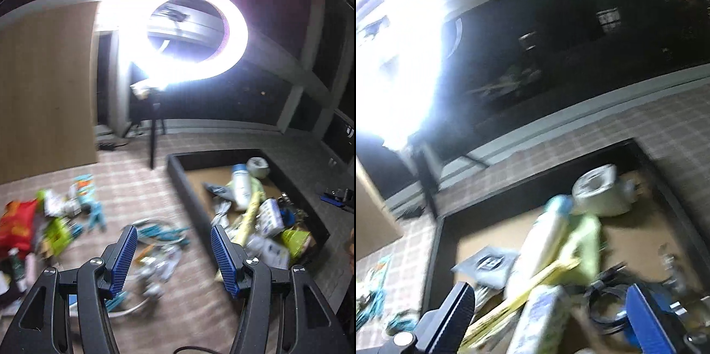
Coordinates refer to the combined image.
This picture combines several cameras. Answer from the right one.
In three-dimensional space, how far apart are the spot at pixel (611,10) and the spot at pixel (658,63)? Reply in plain English.
Answer:
~0.166 meters
Which is farther out, the spot at pixel (660,103) or the spot at pixel (523,129)? Reply in plain English.
Answer:
The spot at pixel (523,129) lies farther out.
Check if the spot at pixel (674,116) is closer to camera than the spot at pixel (612,47). Answer yes or no.
Answer:
Yes.
What is the distance between the spot at pixel (377,164) and the spot at pixel (674,116), measured point to point? Reply in plain English.
Answer:
About 0.685 meters apart.
Seen from the camera, which is farther off, the spot at pixel (611,10) or the spot at pixel (377,164)? Reply in plain English.
Answer:
The spot at pixel (377,164) sits farther back.
distance from camera to the spot at pixel (658,63)? Reply in plain English.
Answer:
About 0.523 meters from the camera.
